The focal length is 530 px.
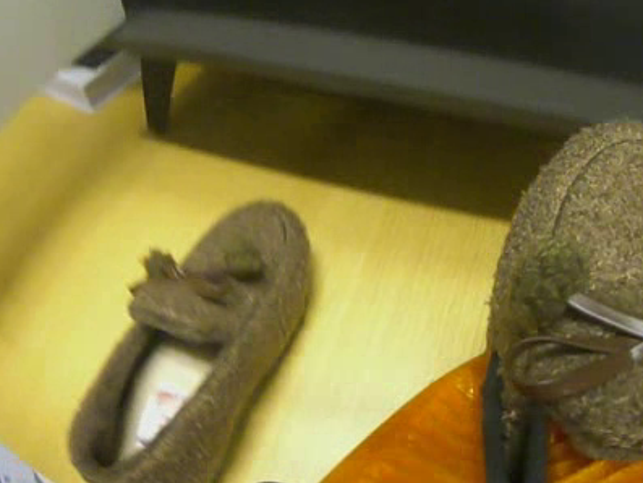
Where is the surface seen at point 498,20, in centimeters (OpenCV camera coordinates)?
(11.1, -16.6, 29.9)

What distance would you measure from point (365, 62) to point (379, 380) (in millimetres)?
205

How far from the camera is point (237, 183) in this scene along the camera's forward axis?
39.1 cm

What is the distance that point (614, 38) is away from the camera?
0.905ft

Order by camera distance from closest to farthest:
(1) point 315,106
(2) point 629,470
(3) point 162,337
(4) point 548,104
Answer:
1. (2) point 629,470
2. (4) point 548,104
3. (3) point 162,337
4. (1) point 315,106

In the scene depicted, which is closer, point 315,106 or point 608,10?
point 608,10

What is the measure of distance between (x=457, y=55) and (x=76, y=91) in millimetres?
380

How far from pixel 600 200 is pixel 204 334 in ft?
0.641

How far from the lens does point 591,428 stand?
0.302ft

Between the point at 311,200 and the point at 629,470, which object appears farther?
the point at 311,200

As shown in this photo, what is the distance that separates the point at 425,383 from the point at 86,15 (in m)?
0.340

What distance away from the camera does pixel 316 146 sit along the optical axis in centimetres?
40.3

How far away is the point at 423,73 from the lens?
270mm

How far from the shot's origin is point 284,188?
38.2cm

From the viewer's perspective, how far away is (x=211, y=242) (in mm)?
295

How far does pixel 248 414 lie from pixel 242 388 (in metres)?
0.045

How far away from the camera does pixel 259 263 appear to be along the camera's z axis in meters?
0.275

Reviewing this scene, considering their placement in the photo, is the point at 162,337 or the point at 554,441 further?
the point at 162,337

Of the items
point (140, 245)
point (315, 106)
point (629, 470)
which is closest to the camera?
point (629, 470)

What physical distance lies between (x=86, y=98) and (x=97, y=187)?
0.382 ft

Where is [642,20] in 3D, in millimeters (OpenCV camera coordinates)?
(223, -179, 286)

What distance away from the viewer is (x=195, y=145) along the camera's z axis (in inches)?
16.60

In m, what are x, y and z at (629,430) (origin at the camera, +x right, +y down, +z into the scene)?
(0.058, 0.048, 0.088)
